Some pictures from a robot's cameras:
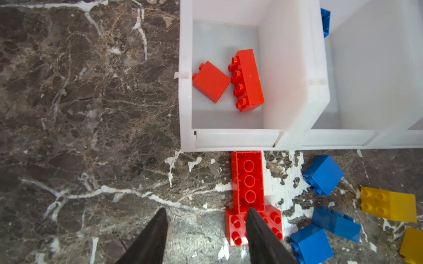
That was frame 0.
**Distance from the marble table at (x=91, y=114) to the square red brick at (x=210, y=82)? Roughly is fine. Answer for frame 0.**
approximately 6 in

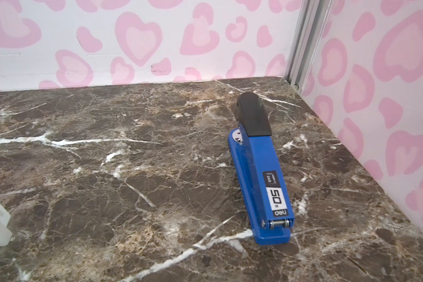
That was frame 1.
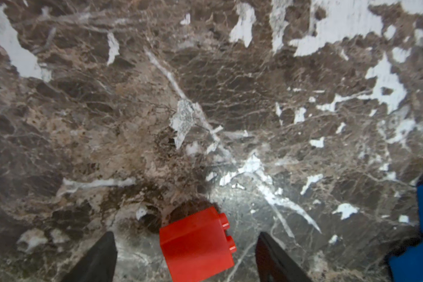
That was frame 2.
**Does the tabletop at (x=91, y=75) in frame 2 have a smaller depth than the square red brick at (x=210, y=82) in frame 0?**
yes

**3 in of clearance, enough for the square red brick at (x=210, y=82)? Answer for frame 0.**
yes

